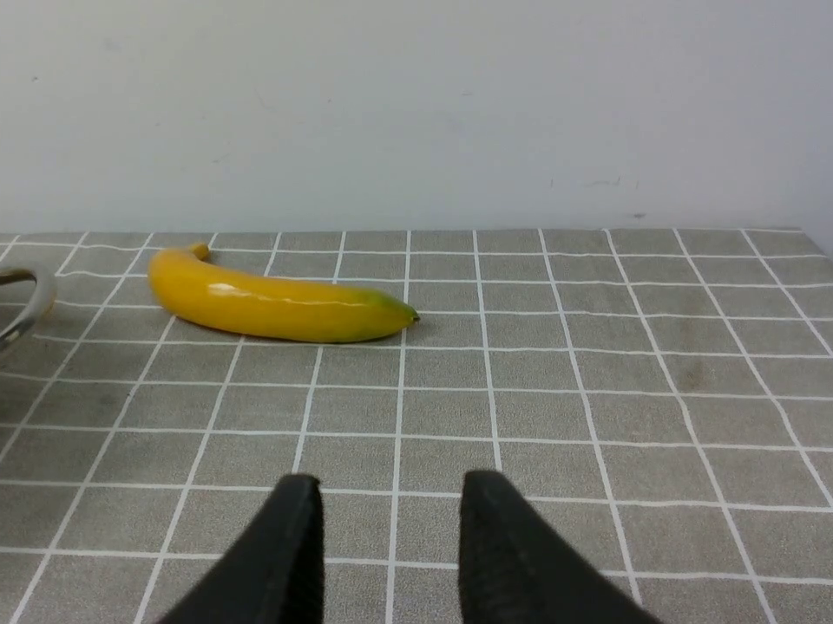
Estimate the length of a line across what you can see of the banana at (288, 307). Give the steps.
Actual size ~ 16.2 cm
Endpoints: (148, 270), (394, 335)
Apparent size = sqrt((394 - 148)**2 + (335 - 270)**2) = 254 px
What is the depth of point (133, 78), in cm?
54.1
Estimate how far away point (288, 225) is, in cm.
59.9
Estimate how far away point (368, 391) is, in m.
0.426
